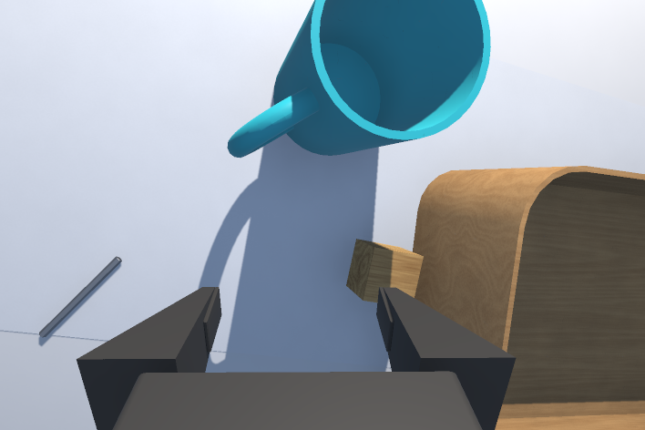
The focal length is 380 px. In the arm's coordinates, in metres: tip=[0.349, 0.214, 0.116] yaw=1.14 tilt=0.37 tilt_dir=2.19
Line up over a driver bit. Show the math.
Driver bit: at (80, 297)
Going straight down, the gripper lands at: (277, 264)
Gap right in the image ≈ -0.107 m
Gap up in the image ≈ -0.013 m
Image right, in the arm's axes = (cos(yaw), sin(yaw)) = (cos(1.14), sin(1.14)) = (0.418, 0.909)
Image up, in the arm's axes = (-sin(yaw), cos(yaw)) = (-0.909, 0.418)
Move = gap right · image right + gap up · image up = -0.107 · (0.418, 0.909) + (-0.013) · (-0.909, 0.418) = (-0.033, -0.103) m
Target = tip + move = (0.349, 0.214) + (-0.033, -0.103) = (0.316, 0.111) m
Length of the move = √((-0.033)² + (-0.103)²) = 0.108 m
Lined up to begin with (within 0.02 m)? 0.108 ≥ 0.02, so no
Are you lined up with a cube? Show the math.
Cube: at (383, 270)
Going straight down, the gripper lands at: (277, 264)
Gap right in the image ≈ 0.056 m
Gap up in the image ≈ 0.001 m
Image right, in the arm's axes = (cos(yaw), sin(yaw)) = (cos(1.14), sin(1.14)) = (0.418, 0.909)
Image up, in the arm's axes = (-sin(yaw), cos(yaw)) = (-0.909, 0.418)
Move = gap right · image right + gap up · image up = 0.056 · (0.418, 0.909) + 0.001 · (-0.909, 0.418) = (0.022, 0.051) m
Target = tip + move = (0.349, 0.214) + (0.022, 0.051) = (0.371, 0.265) m
Length of the move = √(0.022² + 0.051²) = 0.056 m
Lined up (within 0.02 m)? 0.056 ≥ 0.02, so no
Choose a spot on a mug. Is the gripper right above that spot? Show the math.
Mug: at (374, 72)
Going straight down, the gripper lands at: (277, 264)
Gap right in the image ≈ 0.058 m
Gap up in the image ≈ 0.117 m
Image right, in the arm's axes = (cos(yaw), sin(yaw)) = (cos(1.14), sin(1.14)) = (0.418, 0.909)
Image up, in the arm's axes = (-sin(yaw), cos(yaw)) = (-0.909, 0.418)
Move = gap right · image right + gap up · image up = 0.058 · (0.418, 0.909) + 0.117 · (-0.909, 0.418) = (-0.082, 0.102) m
Target = tip + move = (0.349, 0.214) + (-0.082, 0.102) = (0.267, 0.316) m
Length of the move = √((-0.082)² + 0.102²) = 0.131 m
Lined up (within 0.02 m)? 0.131 ≥ 0.02, so no
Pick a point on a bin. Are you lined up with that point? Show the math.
Bin: at (572, 290)
Going straight down, the gripper lands at: (277, 264)
Gap right in the image ≈ 0.217 m
Gap up in the image ≈ -0.026 m
Image right, in the arm's axes = (cos(yaw), sin(yaw)) = (cos(1.14), sin(1.14)) = (0.418, 0.909)
Image up, in the arm's axes = (-sin(yaw), cos(yaw)) = (-0.909, 0.418)
Move = gap right · image right + gap up · image up = 0.217 · (0.418, 0.909) + (-0.026) · (-0.909, 0.418) = (0.114, 0.186) m
Target = tip + move = (0.349, 0.214) + (0.114, 0.186) = (0.463, 0.400) m
Length of the move = √(0.114² + 0.186²) = 0.218 m
Lined up (within 0.02 m)? 0.218 ≥ 0.02, so no
